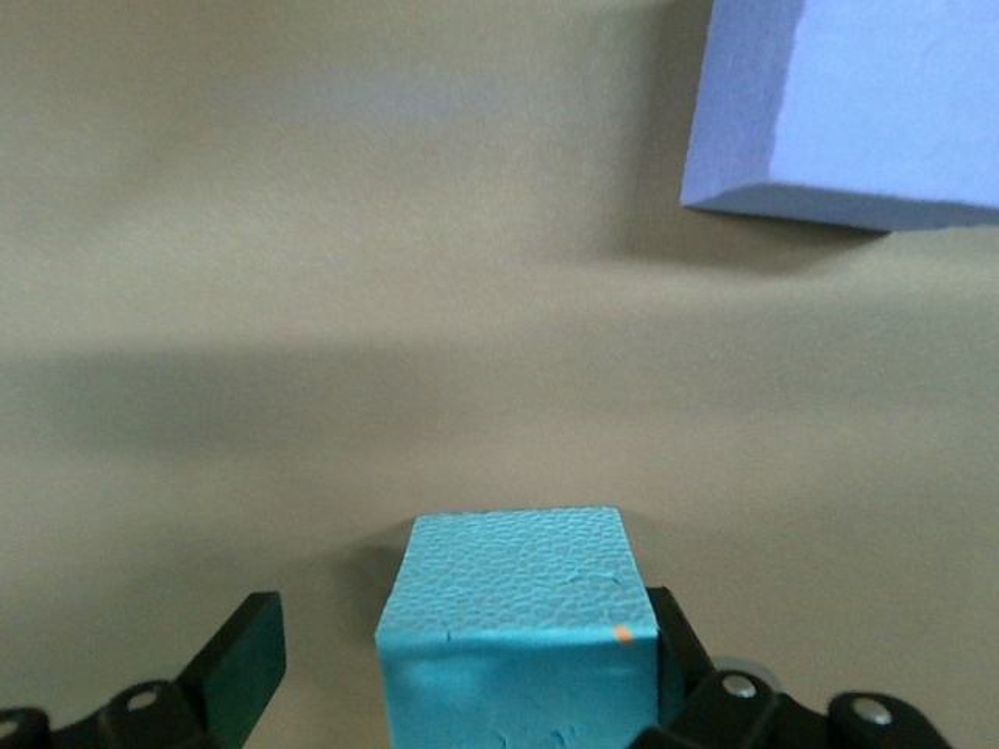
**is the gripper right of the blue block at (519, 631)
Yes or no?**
No

